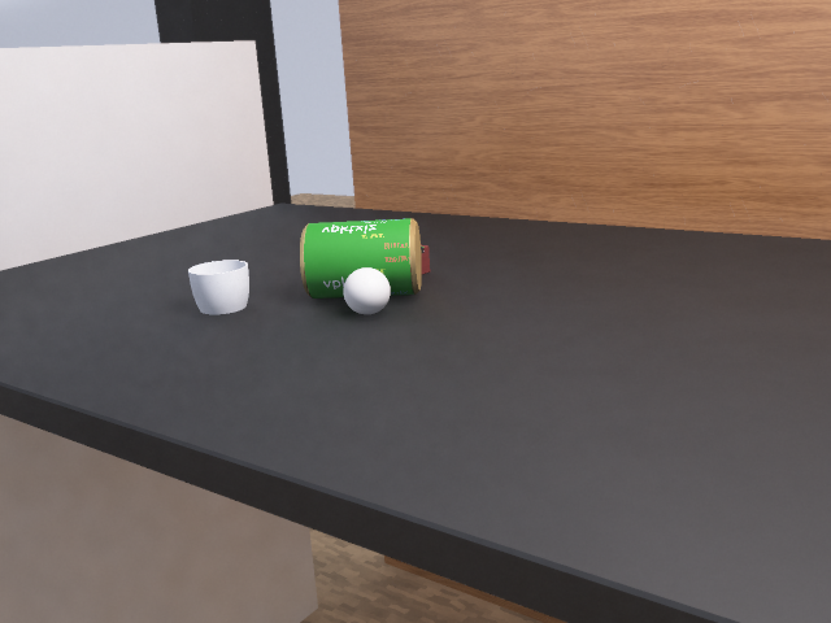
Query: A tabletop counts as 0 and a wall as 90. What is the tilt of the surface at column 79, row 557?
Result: Around 90 deg.
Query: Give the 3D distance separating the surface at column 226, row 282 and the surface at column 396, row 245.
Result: Around 16 centimetres.
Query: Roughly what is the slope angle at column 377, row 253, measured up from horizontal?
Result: Around 70 deg.
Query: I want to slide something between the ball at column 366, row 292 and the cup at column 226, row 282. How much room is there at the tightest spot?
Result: Around 10 centimetres.
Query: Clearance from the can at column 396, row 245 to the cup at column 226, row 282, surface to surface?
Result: Around 5 centimetres.
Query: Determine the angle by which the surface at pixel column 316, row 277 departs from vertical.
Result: Around 12 deg.
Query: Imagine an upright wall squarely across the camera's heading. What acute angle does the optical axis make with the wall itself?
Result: Around 73 deg.
